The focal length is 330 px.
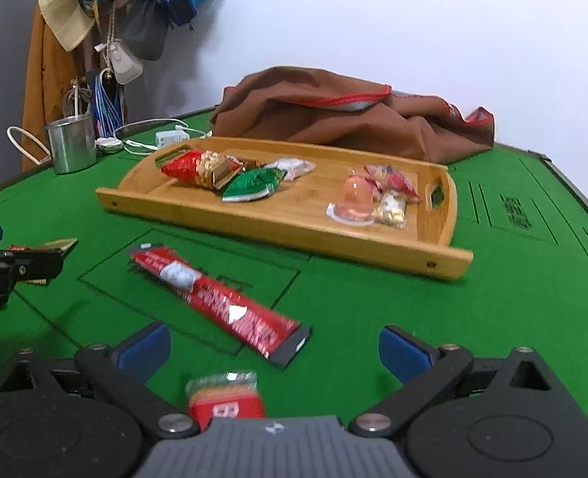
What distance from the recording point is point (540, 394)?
0.055m

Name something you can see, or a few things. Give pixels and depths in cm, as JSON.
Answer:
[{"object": "biscoff packet", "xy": [228, 397], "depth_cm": 15.1}]

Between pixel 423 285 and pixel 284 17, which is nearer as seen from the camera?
pixel 423 285

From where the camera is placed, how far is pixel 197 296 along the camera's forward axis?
215 millimetres

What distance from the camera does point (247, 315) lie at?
199 mm

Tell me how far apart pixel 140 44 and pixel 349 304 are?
87.9 cm

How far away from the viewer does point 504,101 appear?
0.721 meters

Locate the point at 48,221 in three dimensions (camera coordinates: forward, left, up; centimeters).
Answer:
(32.9, 29.3, 2.2)

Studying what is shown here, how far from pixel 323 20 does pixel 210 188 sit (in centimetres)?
73.8

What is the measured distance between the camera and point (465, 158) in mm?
598

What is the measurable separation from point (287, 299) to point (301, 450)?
186mm

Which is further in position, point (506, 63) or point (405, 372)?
point (506, 63)

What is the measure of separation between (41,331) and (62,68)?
3.328 feet

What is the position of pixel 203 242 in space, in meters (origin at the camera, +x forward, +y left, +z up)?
(0.297, 0.081, -0.003)

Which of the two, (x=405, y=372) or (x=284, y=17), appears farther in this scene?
(x=284, y=17)

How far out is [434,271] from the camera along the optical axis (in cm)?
25.0

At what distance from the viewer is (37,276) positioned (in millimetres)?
169

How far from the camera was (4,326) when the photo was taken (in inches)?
7.03
